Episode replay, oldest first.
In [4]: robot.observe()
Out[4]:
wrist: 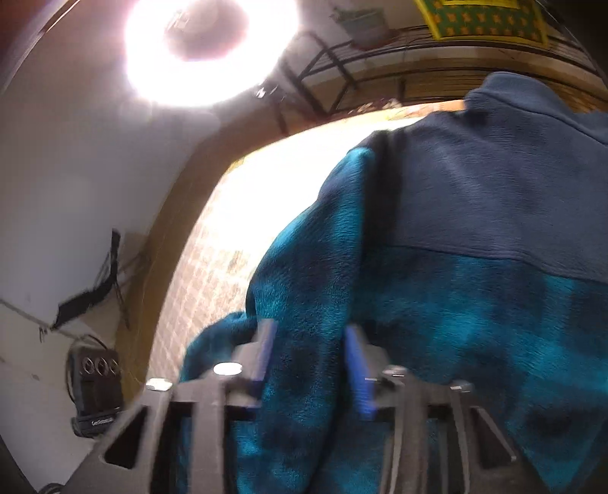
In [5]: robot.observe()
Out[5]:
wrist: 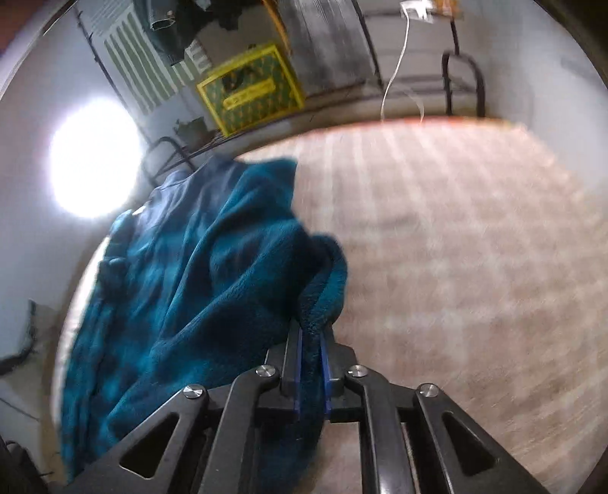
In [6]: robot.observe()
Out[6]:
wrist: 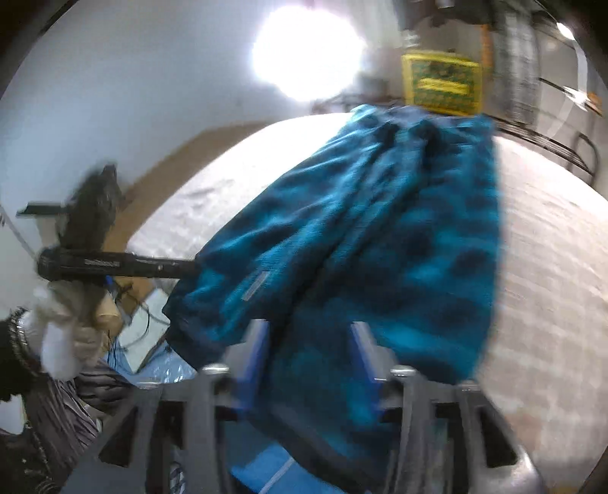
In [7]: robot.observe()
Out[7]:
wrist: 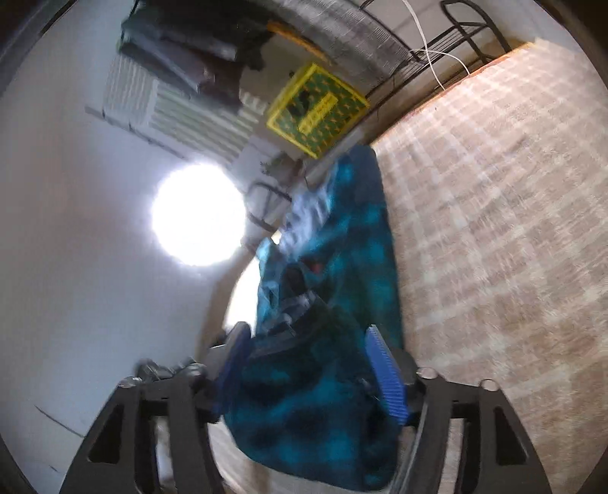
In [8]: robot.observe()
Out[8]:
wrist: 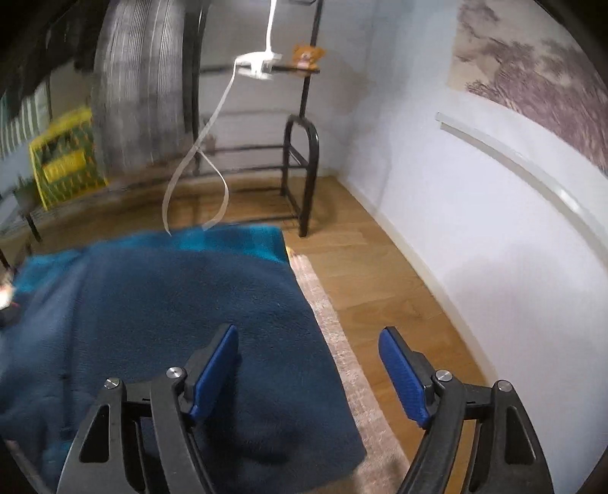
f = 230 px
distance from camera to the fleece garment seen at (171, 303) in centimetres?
Approx. 12.9 centimeters
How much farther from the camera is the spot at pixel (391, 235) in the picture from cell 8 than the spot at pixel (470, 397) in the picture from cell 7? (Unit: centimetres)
89.9 centimeters
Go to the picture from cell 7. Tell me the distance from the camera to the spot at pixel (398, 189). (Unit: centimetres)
Approx. 30.0 centimeters
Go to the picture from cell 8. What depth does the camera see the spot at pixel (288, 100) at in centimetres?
Approx. 96.5 centimeters
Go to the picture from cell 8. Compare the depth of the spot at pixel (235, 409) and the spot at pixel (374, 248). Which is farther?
The spot at pixel (374, 248)
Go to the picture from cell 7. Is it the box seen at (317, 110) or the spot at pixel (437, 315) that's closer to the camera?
The spot at pixel (437, 315)
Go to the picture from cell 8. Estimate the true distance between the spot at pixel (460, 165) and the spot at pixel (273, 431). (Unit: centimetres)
Approx. 78.5 centimeters
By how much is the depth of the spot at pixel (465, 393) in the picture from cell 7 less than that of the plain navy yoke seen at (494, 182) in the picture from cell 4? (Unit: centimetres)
2.6 centimeters
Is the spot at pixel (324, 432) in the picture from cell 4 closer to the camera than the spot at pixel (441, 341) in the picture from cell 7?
Yes
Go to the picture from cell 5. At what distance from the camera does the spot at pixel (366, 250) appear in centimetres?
Approx. 19.4 centimeters
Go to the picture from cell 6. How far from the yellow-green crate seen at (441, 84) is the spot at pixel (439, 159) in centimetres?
Approx. 85.7 centimeters
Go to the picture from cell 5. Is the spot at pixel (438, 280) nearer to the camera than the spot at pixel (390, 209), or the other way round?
The spot at pixel (438, 280)
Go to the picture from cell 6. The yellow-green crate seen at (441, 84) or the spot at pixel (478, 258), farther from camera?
The yellow-green crate seen at (441, 84)
